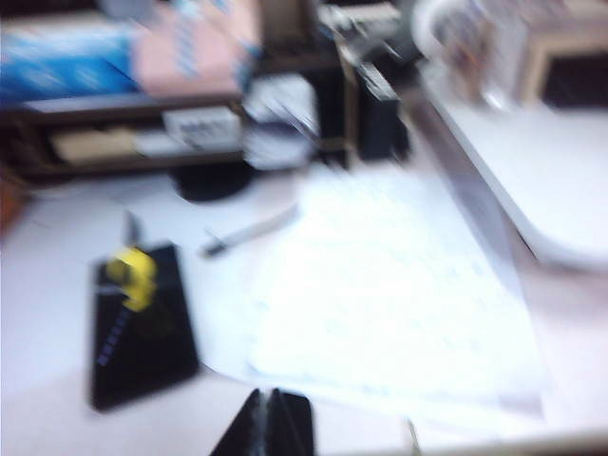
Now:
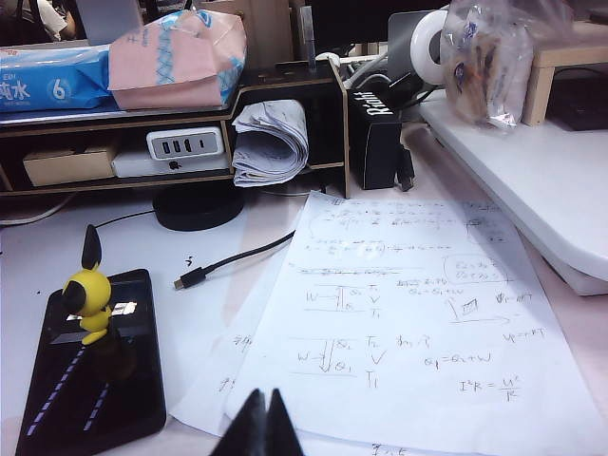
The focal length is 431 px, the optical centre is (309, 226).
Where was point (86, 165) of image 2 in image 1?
[116, 147]
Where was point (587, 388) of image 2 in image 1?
[538, 344]
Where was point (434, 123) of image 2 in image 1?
[433, 98]
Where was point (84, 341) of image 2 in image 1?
[131, 308]
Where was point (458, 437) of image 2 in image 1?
[429, 380]
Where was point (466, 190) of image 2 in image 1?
[459, 165]
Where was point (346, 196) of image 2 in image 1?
[348, 171]
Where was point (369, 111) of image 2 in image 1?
[370, 90]
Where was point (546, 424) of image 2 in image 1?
[500, 371]
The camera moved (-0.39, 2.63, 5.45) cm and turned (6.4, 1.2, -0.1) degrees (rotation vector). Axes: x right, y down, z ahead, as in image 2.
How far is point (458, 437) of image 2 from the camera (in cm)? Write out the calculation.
Same point in image 1: (429, 380)
Lens distortion: small
With the camera's turn undone = (429, 380) rotated by (-6.4, -1.2, 0.1) degrees = (425, 436)
Shift in x = 425 − 458 = -33 px
Pixels from centre = 425 − 309 = 116 px
Depth = (focal length × move right − pixels from centre × move ahead) ÷ shift = (431 × (-0.39) − 116 × 5.45) ÷ (-33) = (-168.09 − 632.2) ÷ (-33) = -800.29 ÷ (-33) = 24.3 cm
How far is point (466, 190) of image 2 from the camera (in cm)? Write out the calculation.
Same point in image 1: (459, 165)
Lens distortion: small
With the camera's turn undone = (459, 165) rotated by (-6.4, -1.2, 0.1) degrees = (448, 214)
Shift in y = 214 − 190 = 24 px
Pixels from centre = 214 − 226 = -12 px
Depth = (focal length × move down − pixels from centre × move ahead) ÷ shift = (431 × 2.63 − (-12) × 5.45) ÷ 24 = (1133.53 − (-65.4)) ÷ 24 = 1198.93 ÷ 24 = 50.0 cm
